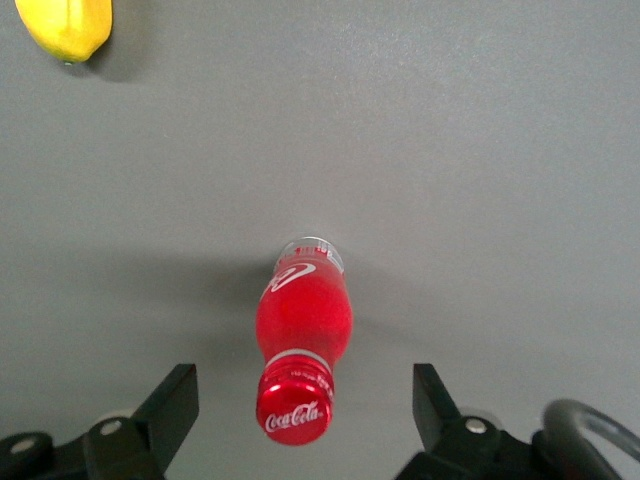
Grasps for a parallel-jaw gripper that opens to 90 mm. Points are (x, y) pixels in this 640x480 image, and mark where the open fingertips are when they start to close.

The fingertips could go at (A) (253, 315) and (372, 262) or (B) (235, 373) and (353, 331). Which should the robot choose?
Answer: B

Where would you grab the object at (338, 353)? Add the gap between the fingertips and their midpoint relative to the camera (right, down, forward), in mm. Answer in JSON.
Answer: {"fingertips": [[236, 347], [361, 351]], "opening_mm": 50, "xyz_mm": [-10, 43, 153]}

